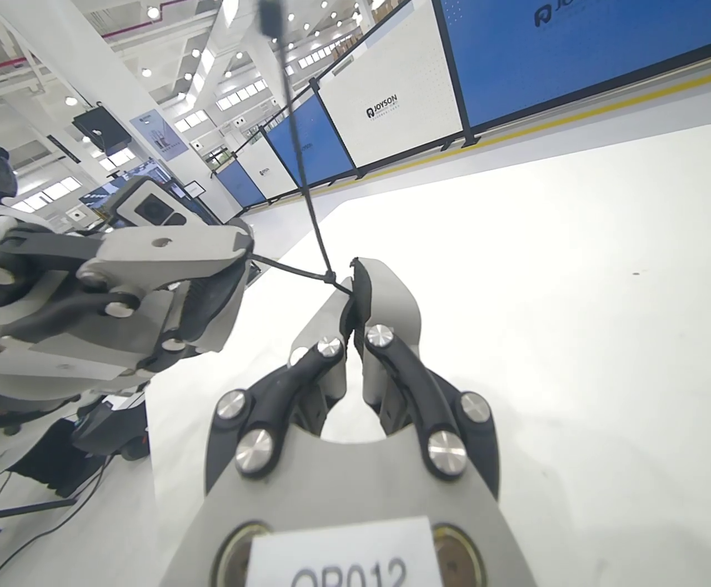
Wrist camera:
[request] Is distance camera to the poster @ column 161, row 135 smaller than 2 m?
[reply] No.
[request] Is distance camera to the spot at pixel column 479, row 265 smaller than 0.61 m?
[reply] Yes.
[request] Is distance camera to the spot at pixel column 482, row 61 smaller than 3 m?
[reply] Yes.
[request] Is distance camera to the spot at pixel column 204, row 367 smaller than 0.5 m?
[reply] Yes.
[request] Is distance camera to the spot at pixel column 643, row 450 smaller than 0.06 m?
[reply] No.
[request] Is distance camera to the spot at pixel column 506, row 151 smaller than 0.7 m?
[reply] No.
